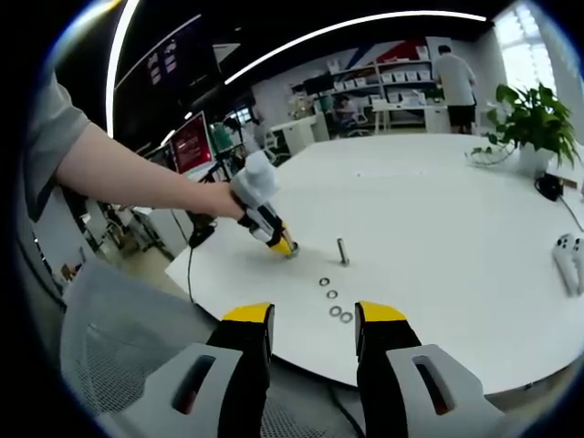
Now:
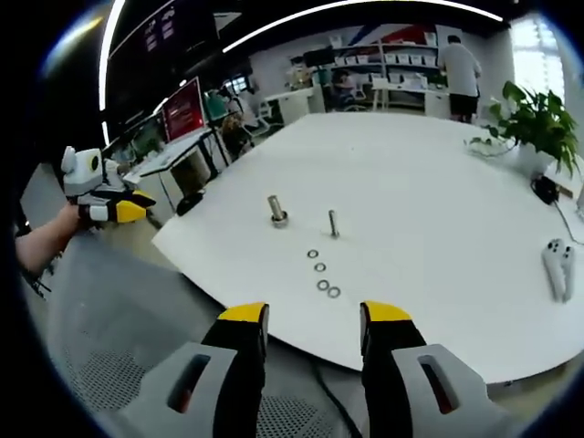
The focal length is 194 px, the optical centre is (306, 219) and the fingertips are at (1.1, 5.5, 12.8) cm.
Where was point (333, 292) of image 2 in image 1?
[346, 317]
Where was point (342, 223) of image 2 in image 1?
[350, 248]
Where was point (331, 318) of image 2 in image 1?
[344, 342]
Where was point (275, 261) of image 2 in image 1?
[287, 290]
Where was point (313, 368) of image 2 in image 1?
[329, 391]
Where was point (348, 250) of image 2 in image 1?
[358, 275]
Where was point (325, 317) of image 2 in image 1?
[338, 341]
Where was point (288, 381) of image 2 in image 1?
[302, 403]
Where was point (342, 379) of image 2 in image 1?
[357, 399]
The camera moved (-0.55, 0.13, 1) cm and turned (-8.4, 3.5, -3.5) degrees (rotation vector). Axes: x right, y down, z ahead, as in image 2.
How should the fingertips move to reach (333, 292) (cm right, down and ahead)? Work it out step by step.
Match in image 1: (346, 317)
Lens distortion: too large to triangulate
Depth by eye ≈ 26.5 cm
Right of the camera ≈ 4.0 cm
Down from the camera ≈ 10.6 cm
From the fingertips = (right, down, depth) − fingertips = (4.0, 10.6, 26.5) − (1.1, 5.5, 12.8) = (2.9, 5.1, 13.7) cm
Is that point where the fingertips would close? no
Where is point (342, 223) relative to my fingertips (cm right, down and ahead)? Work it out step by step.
Match in image 1: (350, 248)
Lens distortion: small
Corrected for the turn = (350, 248) rotated by (8.4, -3.5, 3.5) degrees = (336, 221)
Parallax in x = 336 − 342 = -6 px, too small to triangulate
Depth by eye ≈ 36.7 cm
Right of the camera = (x − centre x) × depth / focal length = (342 − 306) × 36.7 / 194 = 6.8 cm
Down from the camera = (y − centre y) × depth / focal length = (223 − 219) × 36.7 / 194 = 0.8 cm
From the fingertips = (right, down, depth) − fingertips = (6.8, 0.8, 36.7) − (1.1, 5.5, 12.8) = (5.7, -4.7, 23.9) cm
Is that point where the fingertips would close? no
